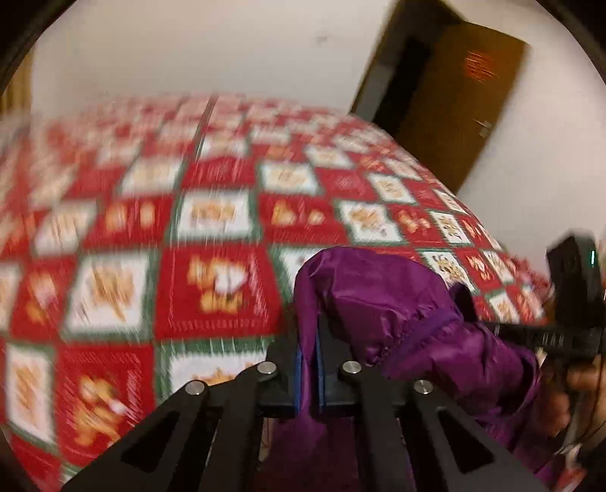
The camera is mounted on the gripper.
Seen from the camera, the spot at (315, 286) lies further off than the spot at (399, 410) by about 7.7cm.
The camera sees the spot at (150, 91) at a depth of 98.1cm.
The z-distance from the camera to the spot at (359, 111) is 319.1cm.
